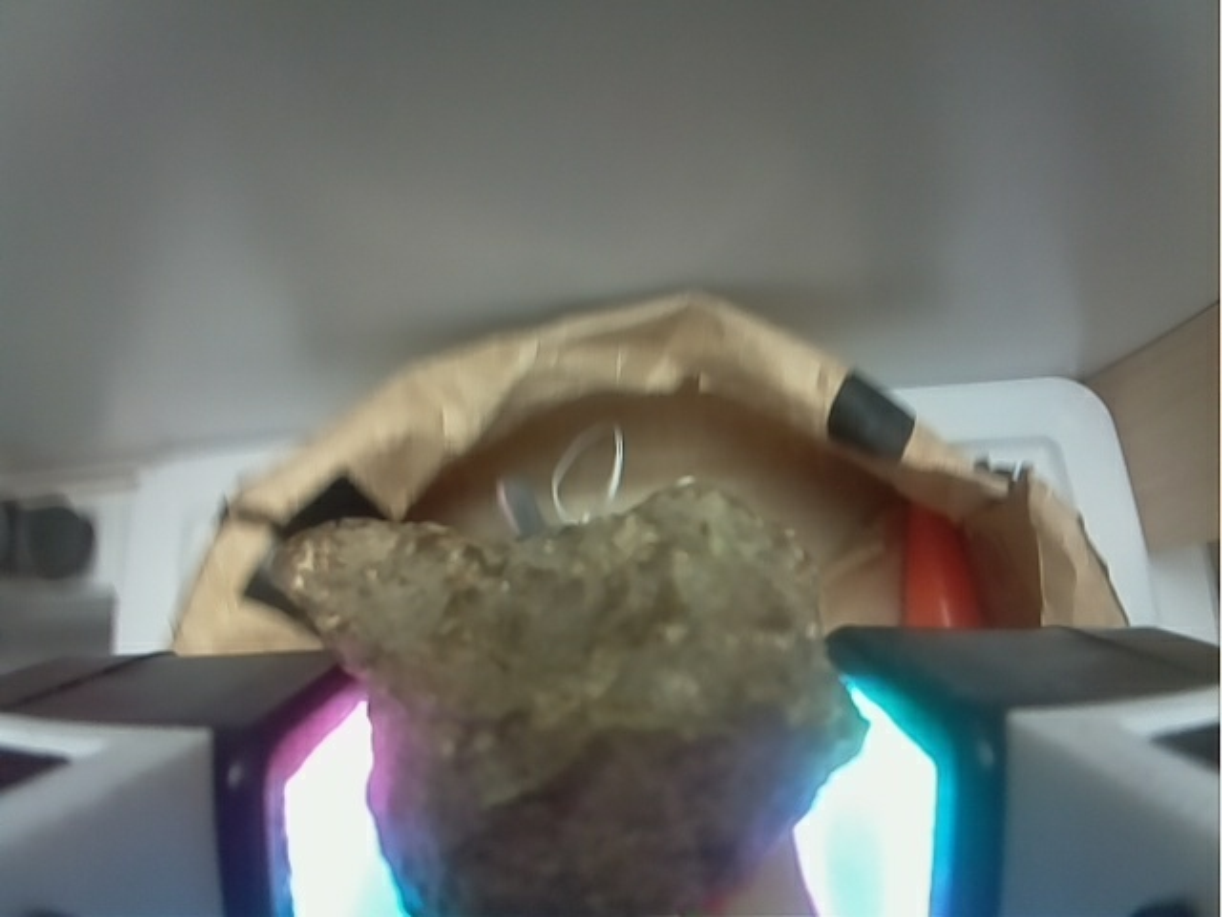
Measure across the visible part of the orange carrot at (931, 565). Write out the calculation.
Physical size ≈ 2.2 cm
Endpoints: (904, 565), (970, 565)
Size in pixels = 970 - 904 = 66 px
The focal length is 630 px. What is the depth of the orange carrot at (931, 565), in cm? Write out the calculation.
Depth = focal length * physical size / size in pixels = 630 * 2.2 / 66 = 21.0 cm
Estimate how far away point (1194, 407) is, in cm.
20.3
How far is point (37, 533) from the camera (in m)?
0.239
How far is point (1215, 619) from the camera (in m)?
0.229
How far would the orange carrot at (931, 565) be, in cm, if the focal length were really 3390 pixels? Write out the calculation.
Depth = focal length * physical size / size in pixels = 3390 * 2.2 / 66 = 113.0 cm
